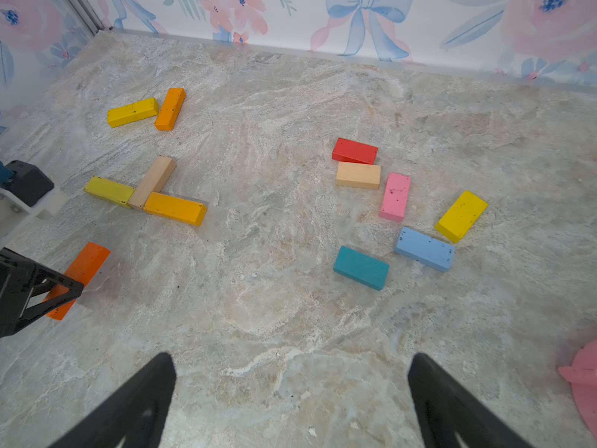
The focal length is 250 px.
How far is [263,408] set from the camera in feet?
0.870

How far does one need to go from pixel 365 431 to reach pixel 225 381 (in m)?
0.154

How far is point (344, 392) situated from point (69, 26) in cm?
93.6

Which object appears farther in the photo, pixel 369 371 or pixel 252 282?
pixel 252 282

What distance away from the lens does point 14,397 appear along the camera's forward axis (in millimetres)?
291

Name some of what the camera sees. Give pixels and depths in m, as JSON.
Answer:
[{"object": "red brick", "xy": [355, 150], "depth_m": 0.373}]

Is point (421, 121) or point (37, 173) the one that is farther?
point (421, 121)

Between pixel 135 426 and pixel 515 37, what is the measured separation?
60.4 centimetres

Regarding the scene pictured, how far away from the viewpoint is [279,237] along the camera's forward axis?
13.48 inches

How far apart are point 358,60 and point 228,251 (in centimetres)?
40.9

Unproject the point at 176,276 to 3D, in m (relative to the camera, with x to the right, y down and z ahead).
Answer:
(-0.164, 0.065, 0.333)

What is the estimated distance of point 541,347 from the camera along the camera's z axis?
265 mm

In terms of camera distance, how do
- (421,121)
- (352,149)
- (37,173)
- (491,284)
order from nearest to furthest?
1. (37,173)
2. (491,284)
3. (352,149)
4. (421,121)

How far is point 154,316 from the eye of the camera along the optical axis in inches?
12.37

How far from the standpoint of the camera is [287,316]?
0.985ft

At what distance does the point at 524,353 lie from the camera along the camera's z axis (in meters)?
0.264

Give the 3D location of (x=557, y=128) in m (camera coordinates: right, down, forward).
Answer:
(0.376, -0.130, 0.371)

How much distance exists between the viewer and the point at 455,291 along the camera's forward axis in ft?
0.968
